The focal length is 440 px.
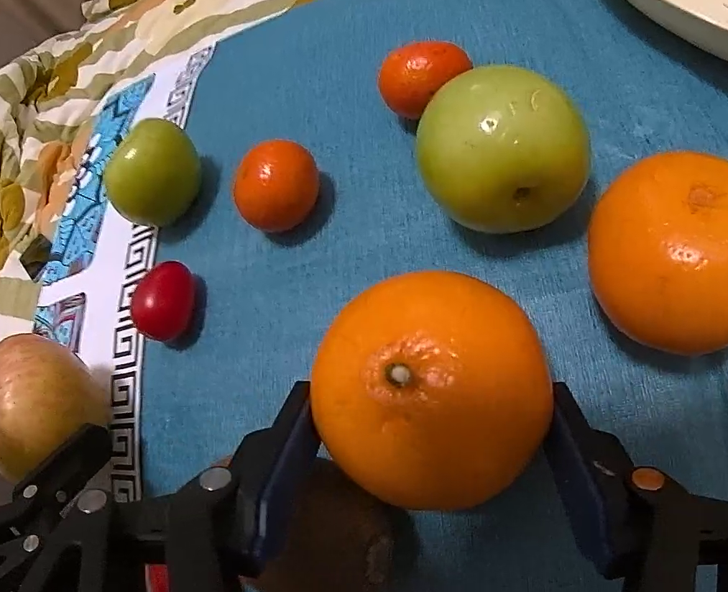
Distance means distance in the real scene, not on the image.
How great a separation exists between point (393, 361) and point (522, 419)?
0.031 meters

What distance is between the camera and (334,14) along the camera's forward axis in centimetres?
24.8

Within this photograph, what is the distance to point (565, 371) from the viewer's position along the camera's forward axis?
12.7 centimetres

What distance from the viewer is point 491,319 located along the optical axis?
96 mm

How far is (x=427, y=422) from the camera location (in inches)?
3.39

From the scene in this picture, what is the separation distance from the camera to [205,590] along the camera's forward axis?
5.0cm

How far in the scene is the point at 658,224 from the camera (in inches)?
3.41

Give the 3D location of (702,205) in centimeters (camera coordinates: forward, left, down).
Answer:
(8.4, -8.3, -2.2)

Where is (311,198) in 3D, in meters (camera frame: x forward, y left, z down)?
(0.180, 0.022, -0.040)

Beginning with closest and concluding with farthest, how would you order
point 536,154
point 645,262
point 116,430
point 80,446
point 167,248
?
point 645,262 → point 536,154 → point 80,446 → point 116,430 → point 167,248

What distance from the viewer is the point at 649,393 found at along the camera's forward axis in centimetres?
11.3

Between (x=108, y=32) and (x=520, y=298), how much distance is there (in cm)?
125.5

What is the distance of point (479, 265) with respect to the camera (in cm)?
15.1

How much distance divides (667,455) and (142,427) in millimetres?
216

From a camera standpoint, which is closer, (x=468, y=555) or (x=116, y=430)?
(x=468, y=555)

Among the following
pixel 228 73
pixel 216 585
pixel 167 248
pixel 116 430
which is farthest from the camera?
pixel 228 73

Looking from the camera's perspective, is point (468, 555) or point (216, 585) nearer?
point (216, 585)

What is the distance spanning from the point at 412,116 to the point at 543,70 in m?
0.068

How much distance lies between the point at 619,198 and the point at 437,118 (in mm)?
58

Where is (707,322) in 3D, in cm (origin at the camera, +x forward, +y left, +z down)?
(8.3, -8.2, 0.7)

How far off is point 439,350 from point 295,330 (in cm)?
9.1

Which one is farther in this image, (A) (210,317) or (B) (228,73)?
(B) (228,73)

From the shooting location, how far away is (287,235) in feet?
0.623
